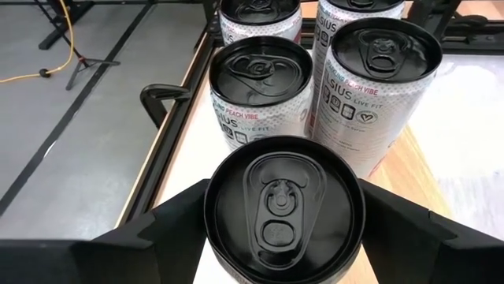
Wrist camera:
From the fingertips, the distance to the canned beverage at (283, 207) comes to 2.7cm.
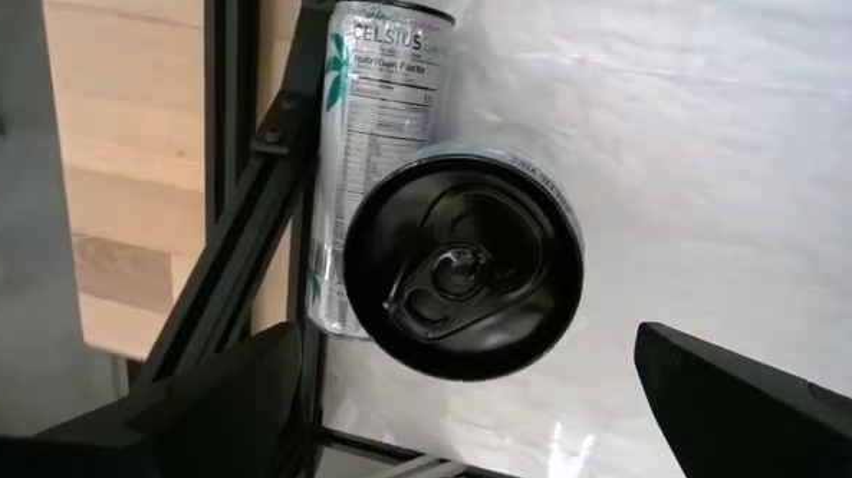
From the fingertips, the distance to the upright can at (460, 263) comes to 1.9cm.
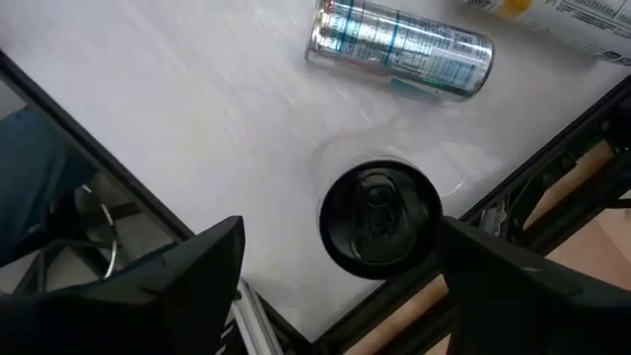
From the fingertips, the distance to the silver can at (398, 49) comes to 16.8cm.
